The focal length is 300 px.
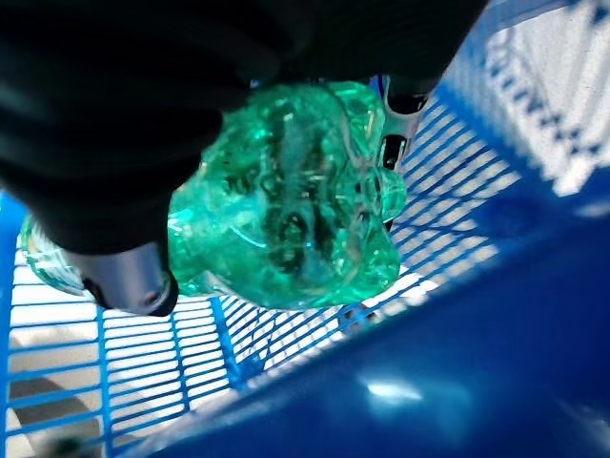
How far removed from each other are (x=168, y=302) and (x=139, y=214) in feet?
0.14

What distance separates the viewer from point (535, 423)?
14.1 centimetres

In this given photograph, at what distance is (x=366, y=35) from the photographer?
6.8 cm

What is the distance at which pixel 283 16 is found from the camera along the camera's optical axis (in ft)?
0.17

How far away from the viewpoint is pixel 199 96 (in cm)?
5.2

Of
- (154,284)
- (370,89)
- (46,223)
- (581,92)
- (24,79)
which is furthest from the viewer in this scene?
(581,92)

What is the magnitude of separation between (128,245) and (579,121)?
0.27m

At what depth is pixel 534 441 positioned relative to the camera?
0.14m

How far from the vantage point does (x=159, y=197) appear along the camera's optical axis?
0.06 meters

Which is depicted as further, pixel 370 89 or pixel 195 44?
pixel 370 89

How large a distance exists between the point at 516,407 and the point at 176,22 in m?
0.20

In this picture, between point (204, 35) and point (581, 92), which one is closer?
point (204, 35)

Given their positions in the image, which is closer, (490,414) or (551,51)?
(490,414)

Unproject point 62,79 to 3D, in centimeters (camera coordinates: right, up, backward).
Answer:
(-3.1, 2.2, -4.1)

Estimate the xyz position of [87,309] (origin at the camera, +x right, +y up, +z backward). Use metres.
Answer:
(-0.191, -0.062, -0.284)

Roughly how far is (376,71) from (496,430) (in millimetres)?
170

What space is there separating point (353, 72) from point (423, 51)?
0.69 inches

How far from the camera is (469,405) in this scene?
0.512 feet

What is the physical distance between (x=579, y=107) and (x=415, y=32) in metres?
0.20

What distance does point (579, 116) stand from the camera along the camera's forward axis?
7.61 inches

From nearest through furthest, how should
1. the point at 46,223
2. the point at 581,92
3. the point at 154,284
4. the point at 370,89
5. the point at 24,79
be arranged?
the point at 24,79, the point at 46,223, the point at 154,284, the point at 370,89, the point at 581,92

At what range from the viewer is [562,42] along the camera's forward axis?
0.20m

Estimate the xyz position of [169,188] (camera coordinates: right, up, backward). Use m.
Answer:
(-0.025, 0.012, -0.063)
